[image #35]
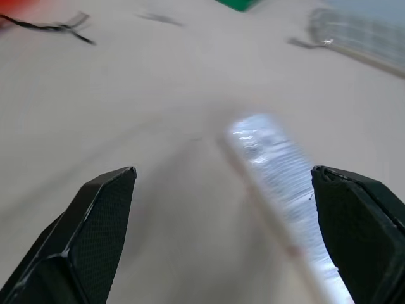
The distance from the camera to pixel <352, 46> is 35.0cm.
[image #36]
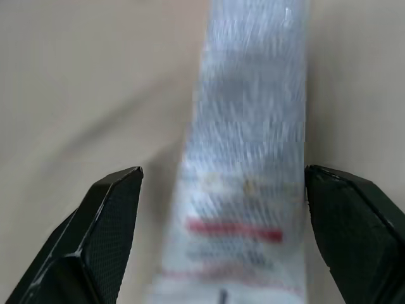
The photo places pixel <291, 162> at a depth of 8.3cm.
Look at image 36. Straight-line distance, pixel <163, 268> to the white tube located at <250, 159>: 4.7cm.
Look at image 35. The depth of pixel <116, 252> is 7.8cm.
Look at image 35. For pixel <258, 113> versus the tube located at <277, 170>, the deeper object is pixel <258, 113>.
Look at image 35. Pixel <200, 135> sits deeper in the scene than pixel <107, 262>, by 12.5cm.
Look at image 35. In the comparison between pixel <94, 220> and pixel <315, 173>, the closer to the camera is pixel <94, 220>.
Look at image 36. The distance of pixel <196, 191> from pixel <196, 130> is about 2.0cm.
